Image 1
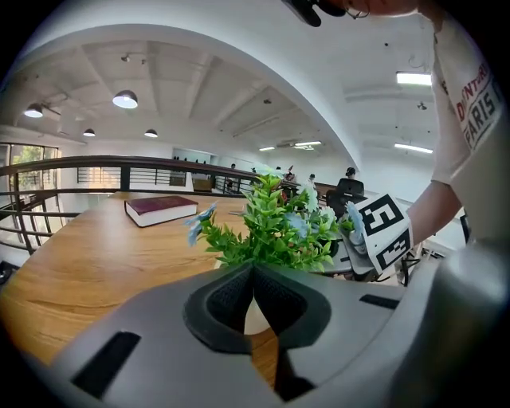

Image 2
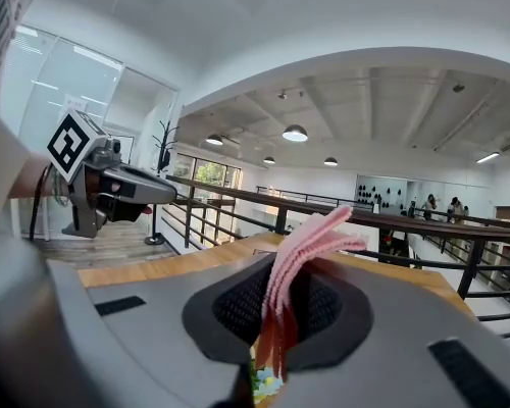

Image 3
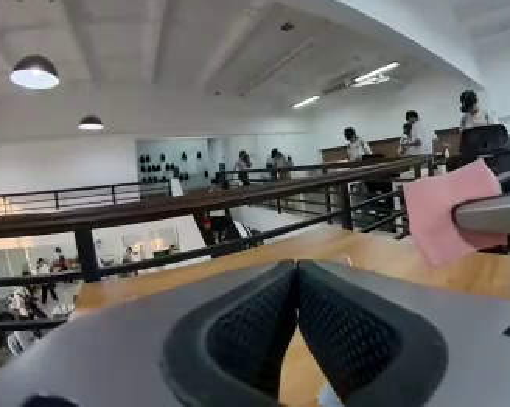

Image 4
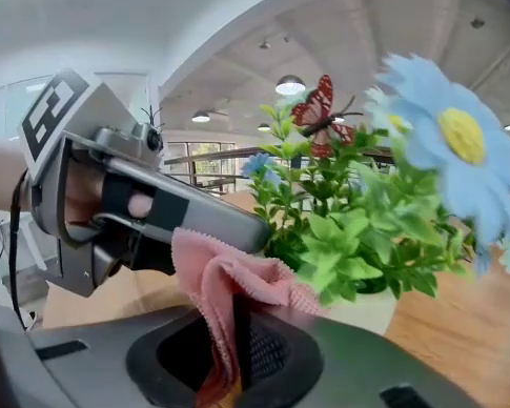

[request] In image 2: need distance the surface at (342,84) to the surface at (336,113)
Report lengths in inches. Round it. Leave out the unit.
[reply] 52
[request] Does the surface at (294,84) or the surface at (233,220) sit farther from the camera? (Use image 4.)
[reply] surface at (294,84)
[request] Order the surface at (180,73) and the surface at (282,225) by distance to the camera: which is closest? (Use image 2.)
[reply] surface at (282,225)
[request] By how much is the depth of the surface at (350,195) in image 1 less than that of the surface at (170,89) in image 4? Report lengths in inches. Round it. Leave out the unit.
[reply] 32
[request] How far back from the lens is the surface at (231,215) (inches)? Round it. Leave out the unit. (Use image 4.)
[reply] 4
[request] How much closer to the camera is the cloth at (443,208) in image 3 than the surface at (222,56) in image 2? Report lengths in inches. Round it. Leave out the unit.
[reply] 55
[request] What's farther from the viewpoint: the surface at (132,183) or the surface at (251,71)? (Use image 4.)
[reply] surface at (251,71)
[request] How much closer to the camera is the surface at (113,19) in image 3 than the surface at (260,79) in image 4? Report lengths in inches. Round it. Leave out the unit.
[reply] 47
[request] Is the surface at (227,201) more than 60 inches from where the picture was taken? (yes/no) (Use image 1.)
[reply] no
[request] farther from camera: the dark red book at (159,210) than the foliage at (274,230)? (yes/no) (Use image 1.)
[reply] yes
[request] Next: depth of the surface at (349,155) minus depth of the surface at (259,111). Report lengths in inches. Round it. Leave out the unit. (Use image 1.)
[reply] -40
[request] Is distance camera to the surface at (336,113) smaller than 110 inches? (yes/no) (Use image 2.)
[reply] no
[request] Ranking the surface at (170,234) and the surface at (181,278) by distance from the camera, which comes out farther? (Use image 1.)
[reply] surface at (170,234)
